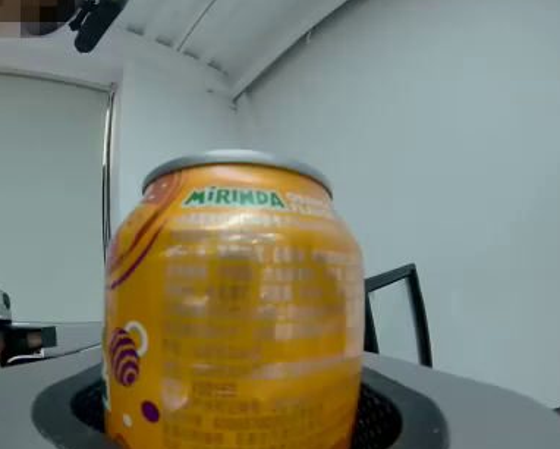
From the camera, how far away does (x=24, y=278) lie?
57.4cm

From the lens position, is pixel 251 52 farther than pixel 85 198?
Yes

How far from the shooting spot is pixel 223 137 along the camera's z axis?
1698 mm

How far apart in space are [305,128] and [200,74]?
1016 mm

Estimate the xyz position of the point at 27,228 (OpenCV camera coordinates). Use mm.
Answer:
(-1201, -6, 639)

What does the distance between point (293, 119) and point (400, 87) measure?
30.65 inches

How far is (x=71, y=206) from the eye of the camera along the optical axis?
850 mm

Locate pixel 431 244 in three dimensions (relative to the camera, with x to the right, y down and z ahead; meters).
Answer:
(0.830, 0.095, 1.139)

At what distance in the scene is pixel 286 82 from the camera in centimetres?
169.5

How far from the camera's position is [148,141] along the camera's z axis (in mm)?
1126

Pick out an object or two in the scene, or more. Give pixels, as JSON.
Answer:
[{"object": "orange drink can", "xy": [233, 369]}]

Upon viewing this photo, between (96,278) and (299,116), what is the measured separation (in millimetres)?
1720

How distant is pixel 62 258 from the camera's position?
0.748 meters

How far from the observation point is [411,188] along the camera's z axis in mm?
1207

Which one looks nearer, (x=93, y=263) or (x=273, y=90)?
(x=93, y=263)

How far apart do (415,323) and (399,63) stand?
143.7 centimetres

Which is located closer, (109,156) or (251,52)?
(109,156)

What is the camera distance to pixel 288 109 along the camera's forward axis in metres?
1.691
